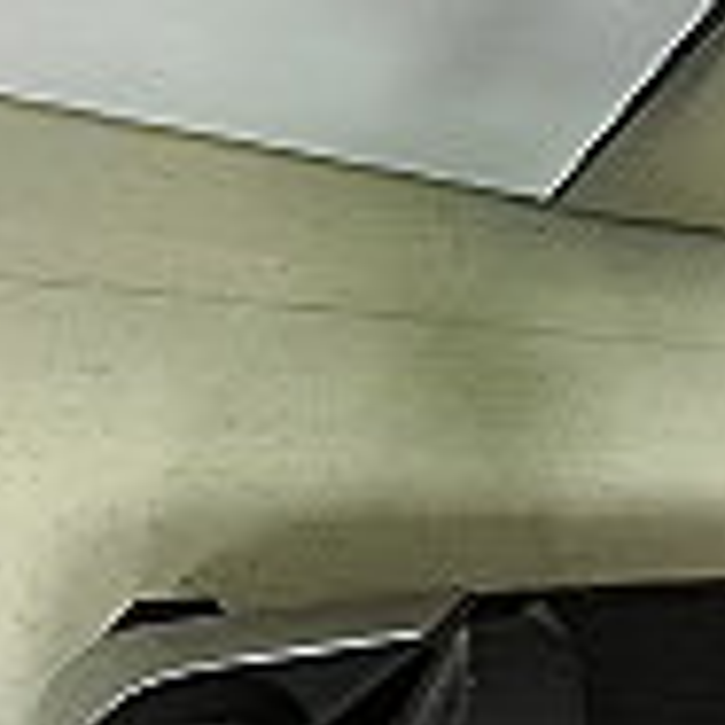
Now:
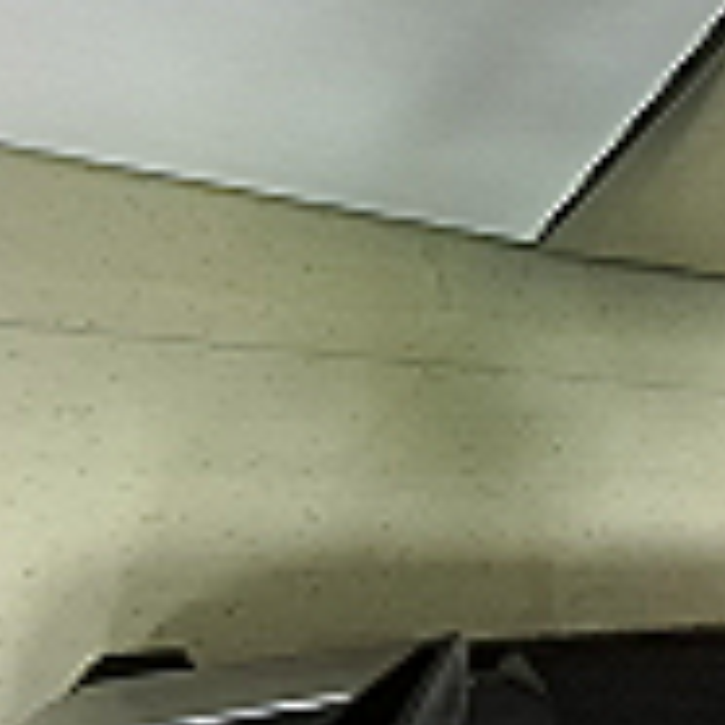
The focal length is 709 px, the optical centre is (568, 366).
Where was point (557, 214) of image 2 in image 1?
[572, 174]
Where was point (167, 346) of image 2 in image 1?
[186, 303]
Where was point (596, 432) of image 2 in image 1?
[610, 390]
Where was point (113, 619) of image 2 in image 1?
[143, 569]
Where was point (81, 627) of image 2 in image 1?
[113, 576]
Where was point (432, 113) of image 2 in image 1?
[450, 64]
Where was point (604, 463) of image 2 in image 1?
[618, 421]
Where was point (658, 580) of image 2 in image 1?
[671, 536]
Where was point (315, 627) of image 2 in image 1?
[338, 578]
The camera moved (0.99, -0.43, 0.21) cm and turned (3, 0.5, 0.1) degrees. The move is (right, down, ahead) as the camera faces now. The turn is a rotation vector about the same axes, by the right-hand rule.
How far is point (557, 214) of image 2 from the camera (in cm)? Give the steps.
In image 1: (572, 174)
Lens distortion: small
With the camera's turn undone = (572, 174) rotated by (-3, -0.5, -0.1) degrees = (566, 213)
Parallax in x = 566 - 557 = 9 px, too small to triangulate
Depth by eye: about 65.3 cm
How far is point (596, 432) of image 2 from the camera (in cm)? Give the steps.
In image 1: (610, 390)
Lens distortion: small
With the camera's turn undone = (610, 390) rotated by (-3, -0.5, -0.1) degrees = (604, 427)
Parallax in x = 604 - 596 = 8 px, too small to triangulate
Depth by eye: about 76.7 cm
